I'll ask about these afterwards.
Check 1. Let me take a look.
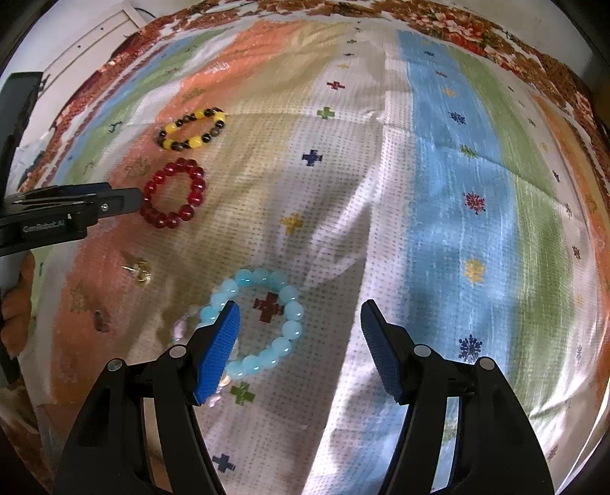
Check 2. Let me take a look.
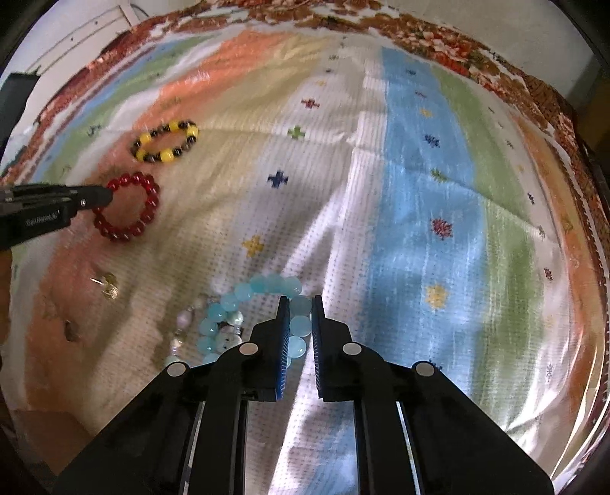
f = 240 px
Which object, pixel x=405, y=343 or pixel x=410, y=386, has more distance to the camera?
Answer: pixel x=405, y=343
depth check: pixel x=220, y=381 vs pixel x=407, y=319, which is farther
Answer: pixel x=407, y=319
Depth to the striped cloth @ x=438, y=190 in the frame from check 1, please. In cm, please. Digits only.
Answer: 16.0
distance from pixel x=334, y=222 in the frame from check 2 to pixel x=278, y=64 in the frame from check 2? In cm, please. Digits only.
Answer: 29.3
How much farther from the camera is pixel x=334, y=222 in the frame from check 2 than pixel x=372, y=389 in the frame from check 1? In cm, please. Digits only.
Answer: 5.0
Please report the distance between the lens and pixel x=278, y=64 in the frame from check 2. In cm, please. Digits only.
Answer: 27.5
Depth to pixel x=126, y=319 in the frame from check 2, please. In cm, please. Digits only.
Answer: 13.0
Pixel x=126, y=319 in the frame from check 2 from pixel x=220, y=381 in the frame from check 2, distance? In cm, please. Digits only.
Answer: 12.6
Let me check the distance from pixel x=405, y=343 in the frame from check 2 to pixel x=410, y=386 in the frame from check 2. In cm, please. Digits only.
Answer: 8.4
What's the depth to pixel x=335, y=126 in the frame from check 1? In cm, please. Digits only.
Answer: 18.6
